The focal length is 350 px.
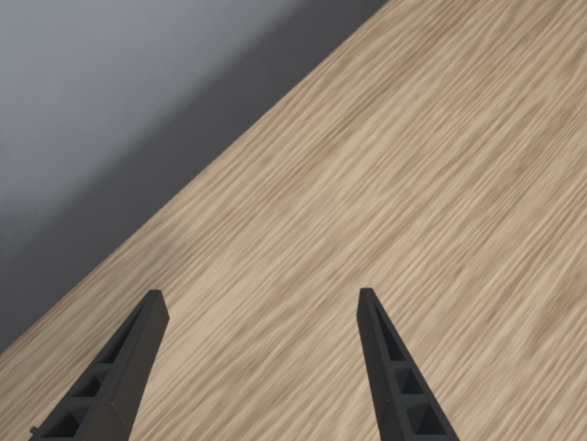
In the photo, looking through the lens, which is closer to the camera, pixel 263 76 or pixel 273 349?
pixel 273 349

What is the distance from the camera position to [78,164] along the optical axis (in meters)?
0.562

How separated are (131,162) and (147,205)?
14.9 centimetres

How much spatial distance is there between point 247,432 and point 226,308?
7.3 centimetres

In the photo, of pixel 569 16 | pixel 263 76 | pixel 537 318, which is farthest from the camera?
pixel 263 76

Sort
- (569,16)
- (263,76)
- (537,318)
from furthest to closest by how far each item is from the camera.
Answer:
1. (263,76)
2. (569,16)
3. (537,318)

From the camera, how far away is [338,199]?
0.244 m

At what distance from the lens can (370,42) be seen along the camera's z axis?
28.2 centimetres

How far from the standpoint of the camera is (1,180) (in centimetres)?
48.3

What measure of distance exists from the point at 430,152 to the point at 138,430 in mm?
264

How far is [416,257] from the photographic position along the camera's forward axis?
0.749 ft

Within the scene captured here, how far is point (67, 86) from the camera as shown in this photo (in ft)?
1.518

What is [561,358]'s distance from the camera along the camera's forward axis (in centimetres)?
20.6

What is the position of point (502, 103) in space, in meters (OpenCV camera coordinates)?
(0.156, -0.087, 0.259)

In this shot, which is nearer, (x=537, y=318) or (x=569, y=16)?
(x=537, y=318)

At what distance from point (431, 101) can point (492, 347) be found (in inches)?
6.95

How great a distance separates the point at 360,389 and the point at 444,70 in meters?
0.240

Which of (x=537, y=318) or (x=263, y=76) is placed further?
(x=263, y=76)

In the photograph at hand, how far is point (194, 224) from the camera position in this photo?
0.801 ft

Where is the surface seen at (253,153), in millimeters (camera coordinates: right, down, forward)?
(-30, -50, 258)

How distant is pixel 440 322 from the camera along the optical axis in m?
0.216

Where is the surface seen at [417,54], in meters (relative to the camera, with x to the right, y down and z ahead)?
(0.099, -0.133, 0.276)

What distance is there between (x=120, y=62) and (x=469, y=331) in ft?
1.783
